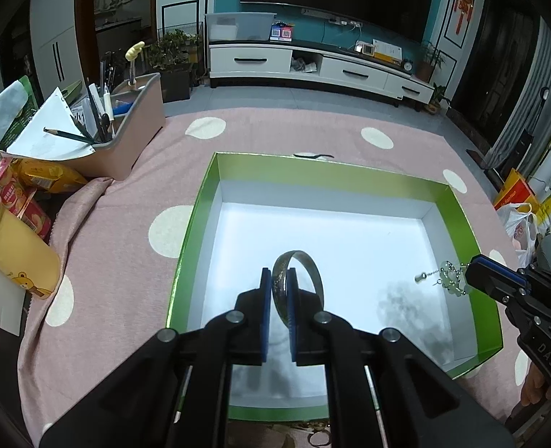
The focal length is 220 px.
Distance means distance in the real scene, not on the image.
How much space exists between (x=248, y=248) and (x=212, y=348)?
15.8cm

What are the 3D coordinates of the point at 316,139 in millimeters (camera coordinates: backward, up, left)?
(-350, 142, -70)

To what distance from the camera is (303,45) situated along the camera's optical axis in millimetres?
1231

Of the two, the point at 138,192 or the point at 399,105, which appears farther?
the point at 399,105

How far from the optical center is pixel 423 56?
52.87 inches

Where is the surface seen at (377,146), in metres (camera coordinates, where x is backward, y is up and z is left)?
(-0.366, 0.145, -0.191)

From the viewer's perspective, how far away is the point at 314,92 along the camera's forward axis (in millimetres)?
1546

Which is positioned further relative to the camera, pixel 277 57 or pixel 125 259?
pixel 277 57

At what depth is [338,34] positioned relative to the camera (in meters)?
1.331

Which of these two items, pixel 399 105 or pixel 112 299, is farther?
pixel 399 105

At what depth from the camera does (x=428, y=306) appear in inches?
7.64

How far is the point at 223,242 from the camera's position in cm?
22.1

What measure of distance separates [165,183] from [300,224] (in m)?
0.182

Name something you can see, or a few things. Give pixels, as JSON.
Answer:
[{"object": "pale green beaded bracelet", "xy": [454, 277]}, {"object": "thin silver metal bangle", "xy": [315, 274]}]

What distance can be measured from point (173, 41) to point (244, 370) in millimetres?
1900

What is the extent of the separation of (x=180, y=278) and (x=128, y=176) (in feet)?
0.758

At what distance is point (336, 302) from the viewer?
0.196 m

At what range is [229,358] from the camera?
6.4 centimetres
